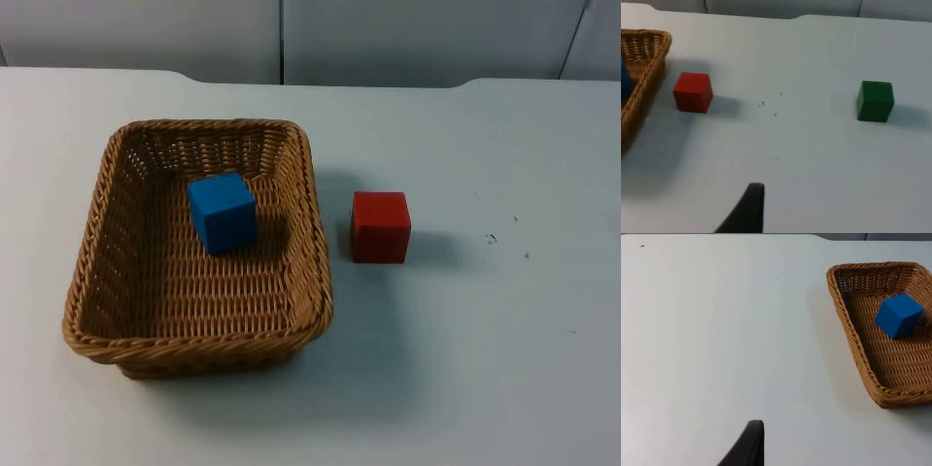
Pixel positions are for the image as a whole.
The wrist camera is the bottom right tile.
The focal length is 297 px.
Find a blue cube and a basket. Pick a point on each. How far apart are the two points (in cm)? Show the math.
Blue cube: at (899, 314), depth: about 48.8 cm
Basket: at (849, 330), depth: about 46.5 cm
Gap across the image: about 9.0 cm
Depth gap = 48.8 - 46.5 = 2.3 cm
Distance = sqrt(gap across the image^2 + depth gap^2) = sqrt(9.0^2 + 2.3^2) = 9.3 cm
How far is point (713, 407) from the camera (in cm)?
43.8
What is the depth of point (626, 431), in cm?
41.2
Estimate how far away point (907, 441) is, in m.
0.417
